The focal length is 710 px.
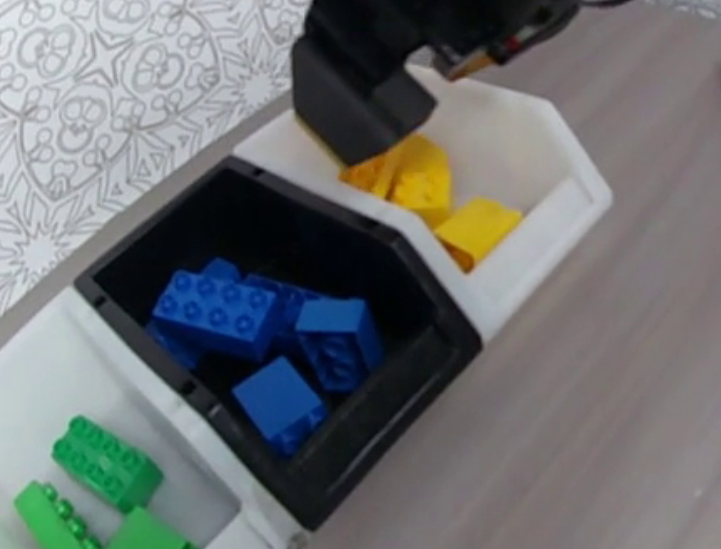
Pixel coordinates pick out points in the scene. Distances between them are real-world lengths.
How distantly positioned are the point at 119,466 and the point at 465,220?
227 mm

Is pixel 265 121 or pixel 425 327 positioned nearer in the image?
pixel 425 327

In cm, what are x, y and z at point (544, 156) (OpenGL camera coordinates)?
(10.2, 6.7, -38.1)

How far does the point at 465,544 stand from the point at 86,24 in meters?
0.451

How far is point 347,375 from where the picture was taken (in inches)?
13.74

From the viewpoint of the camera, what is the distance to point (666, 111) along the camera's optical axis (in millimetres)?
462

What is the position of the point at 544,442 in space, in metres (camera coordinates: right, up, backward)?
(0.083, -0.077, -0.308)

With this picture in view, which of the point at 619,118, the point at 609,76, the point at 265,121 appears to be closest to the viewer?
the point at 619,118

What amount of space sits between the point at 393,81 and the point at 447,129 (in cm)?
16.9

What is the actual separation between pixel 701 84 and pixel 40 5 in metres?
0.509

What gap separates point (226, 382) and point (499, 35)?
0.751 ft

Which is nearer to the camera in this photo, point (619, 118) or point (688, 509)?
point (688, 509)

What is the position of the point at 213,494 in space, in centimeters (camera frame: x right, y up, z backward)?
(-7.7, -10.8, -33.2)

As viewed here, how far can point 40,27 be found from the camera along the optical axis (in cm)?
45.9

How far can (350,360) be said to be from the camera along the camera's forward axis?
0.341m

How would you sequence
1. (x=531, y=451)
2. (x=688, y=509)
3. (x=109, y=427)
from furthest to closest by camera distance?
1. (x=109, y=427)
2. (x=531, y=451)
3. (x=688, y=509)

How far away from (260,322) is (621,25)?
0.434m

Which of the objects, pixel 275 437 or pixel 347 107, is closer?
pixel 347 107

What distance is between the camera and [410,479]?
31.4 centimetres

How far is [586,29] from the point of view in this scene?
0.576 meters

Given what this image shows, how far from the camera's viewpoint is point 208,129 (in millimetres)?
606

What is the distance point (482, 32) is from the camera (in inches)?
10.03

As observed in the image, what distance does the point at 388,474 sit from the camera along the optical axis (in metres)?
0.318
